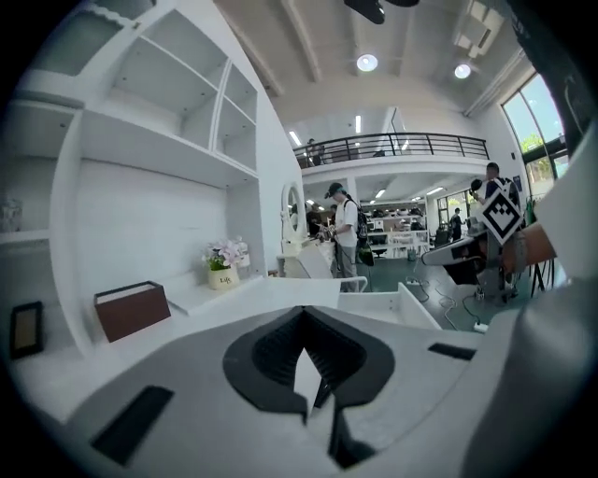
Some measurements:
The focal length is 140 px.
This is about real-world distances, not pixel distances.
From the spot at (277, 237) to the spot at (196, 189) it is 87.7 centimetres.
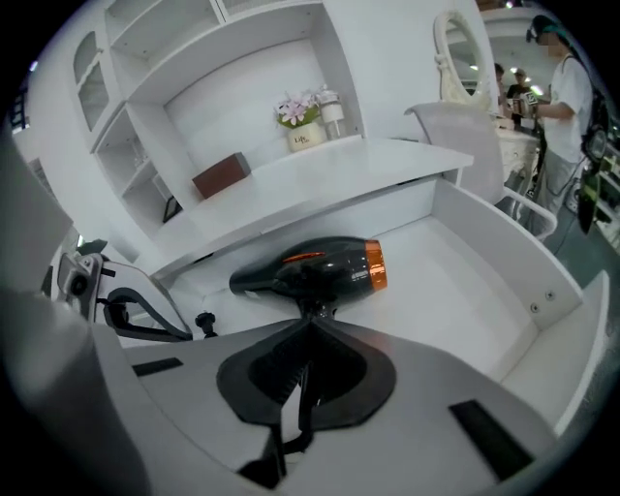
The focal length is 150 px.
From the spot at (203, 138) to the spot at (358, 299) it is 84.0 centimetres.
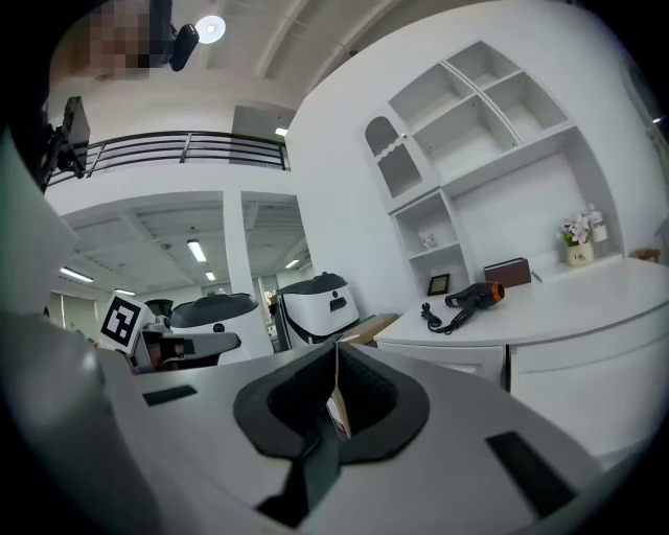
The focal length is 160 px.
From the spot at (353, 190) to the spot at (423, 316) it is 115.2 centimetres.
